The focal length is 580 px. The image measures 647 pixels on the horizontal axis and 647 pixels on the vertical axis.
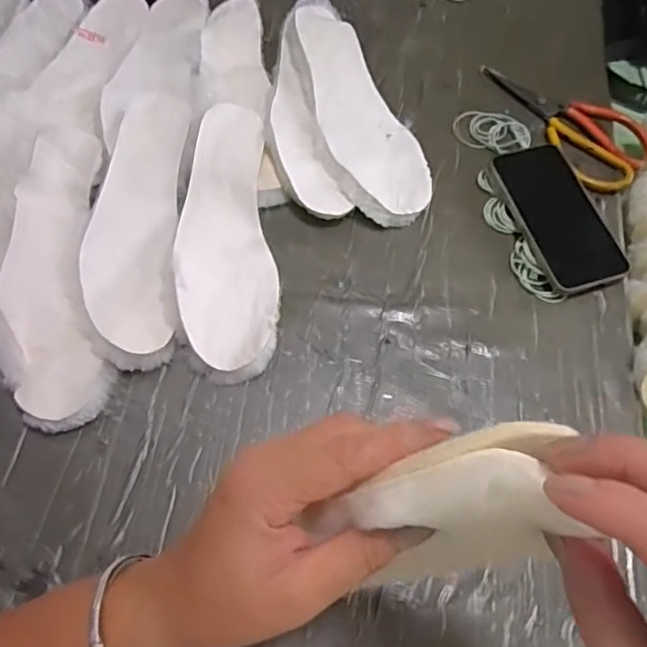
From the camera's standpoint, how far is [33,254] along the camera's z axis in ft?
1.576

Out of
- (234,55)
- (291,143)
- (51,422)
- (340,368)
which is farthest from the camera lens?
(234,55)

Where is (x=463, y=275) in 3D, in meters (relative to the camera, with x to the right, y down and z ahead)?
(0.130, -0.044, 0.539)

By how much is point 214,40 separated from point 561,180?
0.391 m

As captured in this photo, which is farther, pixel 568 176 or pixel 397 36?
pixel 397 36

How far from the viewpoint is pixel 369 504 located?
22.6cm

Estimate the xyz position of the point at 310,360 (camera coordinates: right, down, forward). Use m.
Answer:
(-0.012, 0.032, 0.495)

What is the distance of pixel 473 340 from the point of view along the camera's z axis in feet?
1.677

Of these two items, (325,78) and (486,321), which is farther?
(325,78)

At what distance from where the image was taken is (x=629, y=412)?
0.485m

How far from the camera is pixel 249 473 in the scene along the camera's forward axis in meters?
0.233

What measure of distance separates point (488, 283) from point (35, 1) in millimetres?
583

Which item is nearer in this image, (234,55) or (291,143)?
(291,143)

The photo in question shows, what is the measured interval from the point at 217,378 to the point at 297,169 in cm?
21.2

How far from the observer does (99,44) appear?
61.2 cm

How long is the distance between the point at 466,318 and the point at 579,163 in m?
0.222

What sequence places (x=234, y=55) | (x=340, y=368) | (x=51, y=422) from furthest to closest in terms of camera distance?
(x=234, y=55)
(x=340, y=368)
(x=51, y=422)

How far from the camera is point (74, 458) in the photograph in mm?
445

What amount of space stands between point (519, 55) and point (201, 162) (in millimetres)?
388

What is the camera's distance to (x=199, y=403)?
47.3 centimetres

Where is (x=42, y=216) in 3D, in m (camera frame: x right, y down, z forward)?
(-0.247, -0.094, 0.497)

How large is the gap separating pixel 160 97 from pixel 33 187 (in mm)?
160

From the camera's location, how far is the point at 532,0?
70.0 cm
